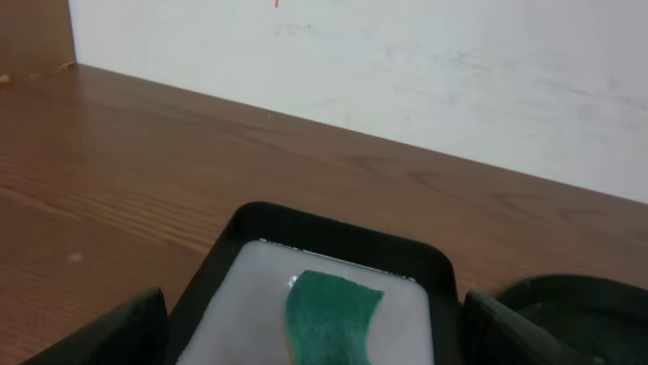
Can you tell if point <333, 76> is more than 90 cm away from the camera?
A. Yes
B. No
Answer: B. No
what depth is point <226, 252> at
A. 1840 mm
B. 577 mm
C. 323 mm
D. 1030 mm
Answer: C. 323 mm
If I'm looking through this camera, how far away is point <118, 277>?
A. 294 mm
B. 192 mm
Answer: A. 294 mm
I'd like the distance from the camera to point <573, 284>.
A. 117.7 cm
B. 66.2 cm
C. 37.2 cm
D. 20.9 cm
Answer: C. 37.2 cm
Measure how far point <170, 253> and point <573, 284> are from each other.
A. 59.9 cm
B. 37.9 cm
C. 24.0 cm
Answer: B. 37.9 cm
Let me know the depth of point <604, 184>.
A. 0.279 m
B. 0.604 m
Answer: B. 0.604 m
